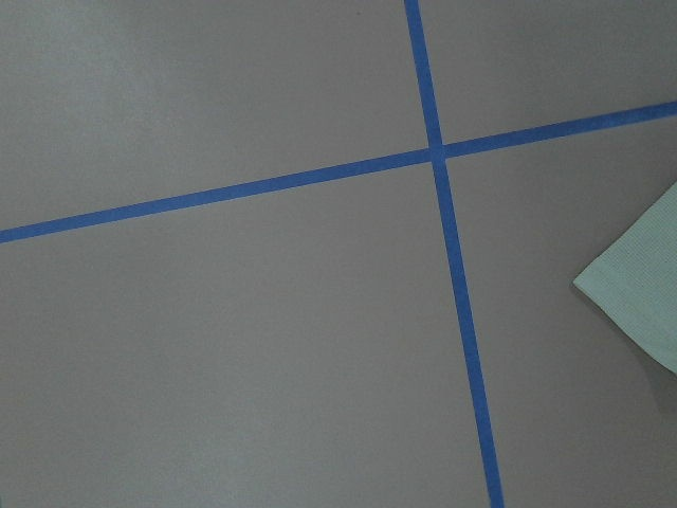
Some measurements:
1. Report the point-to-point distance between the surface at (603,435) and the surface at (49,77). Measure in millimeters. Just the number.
500
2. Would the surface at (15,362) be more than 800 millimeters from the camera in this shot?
no
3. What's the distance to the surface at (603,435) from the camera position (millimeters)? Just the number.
343
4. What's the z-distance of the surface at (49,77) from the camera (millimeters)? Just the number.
395
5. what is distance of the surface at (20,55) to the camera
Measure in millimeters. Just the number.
398
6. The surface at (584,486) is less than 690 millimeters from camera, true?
yes
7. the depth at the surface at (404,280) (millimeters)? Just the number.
360
